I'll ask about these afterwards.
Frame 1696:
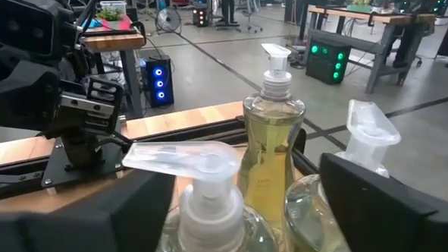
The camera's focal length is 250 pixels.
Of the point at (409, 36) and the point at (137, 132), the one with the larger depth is the point at (409, 36).
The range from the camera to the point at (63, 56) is 0.26 metres.
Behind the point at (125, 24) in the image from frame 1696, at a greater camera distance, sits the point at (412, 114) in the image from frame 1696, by 0.95 metres.
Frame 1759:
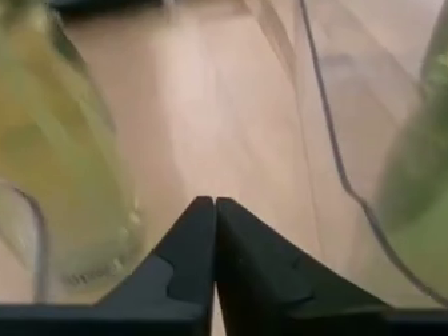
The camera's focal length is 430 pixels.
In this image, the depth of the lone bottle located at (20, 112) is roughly 0.14 metres.
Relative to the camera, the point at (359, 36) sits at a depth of 0.35 metres.
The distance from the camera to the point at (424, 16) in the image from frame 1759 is 0.37 metres.
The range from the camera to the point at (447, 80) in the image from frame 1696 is 3.50 metres.
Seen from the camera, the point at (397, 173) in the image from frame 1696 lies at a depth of 1.80 metres.
